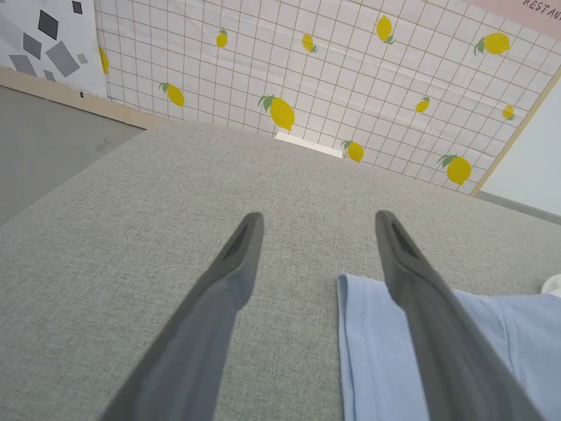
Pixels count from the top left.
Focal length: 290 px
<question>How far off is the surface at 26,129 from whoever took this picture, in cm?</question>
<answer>85.9</answer>
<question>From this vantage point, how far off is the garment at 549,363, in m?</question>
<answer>0.192</answer>
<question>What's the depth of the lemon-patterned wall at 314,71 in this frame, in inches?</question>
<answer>29.2</answer>
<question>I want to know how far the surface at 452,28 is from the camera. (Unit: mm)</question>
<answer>616</answer>
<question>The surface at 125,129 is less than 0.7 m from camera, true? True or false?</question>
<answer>False</answer>
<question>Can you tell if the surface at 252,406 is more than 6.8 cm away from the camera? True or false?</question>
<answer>True</answer>
